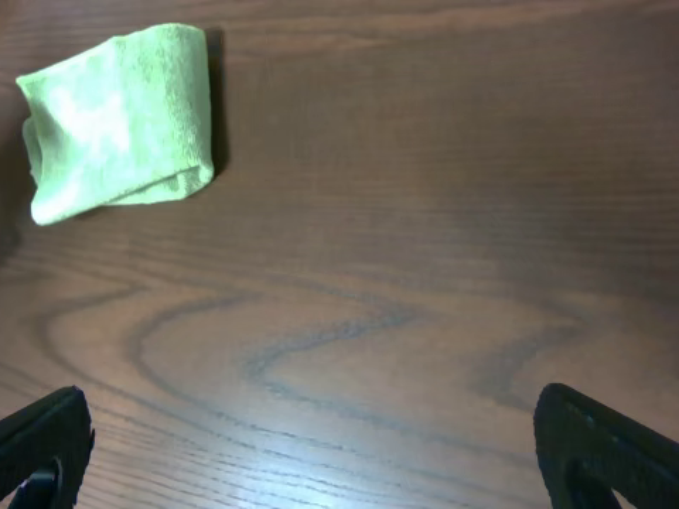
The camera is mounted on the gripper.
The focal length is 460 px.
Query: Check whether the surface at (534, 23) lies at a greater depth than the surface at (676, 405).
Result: yes
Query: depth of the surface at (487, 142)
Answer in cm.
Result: About 27.8 centimetres from the camera.
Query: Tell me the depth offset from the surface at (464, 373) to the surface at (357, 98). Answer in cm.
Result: It's 5.9 centimetres deeper.
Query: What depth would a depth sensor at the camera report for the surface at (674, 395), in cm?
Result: 22.4 centimetres, roughly.
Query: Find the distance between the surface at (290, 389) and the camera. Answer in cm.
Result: 27.7 centimetres or so.
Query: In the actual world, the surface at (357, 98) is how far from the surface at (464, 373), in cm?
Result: Somewhere around 18.8 centimetres.
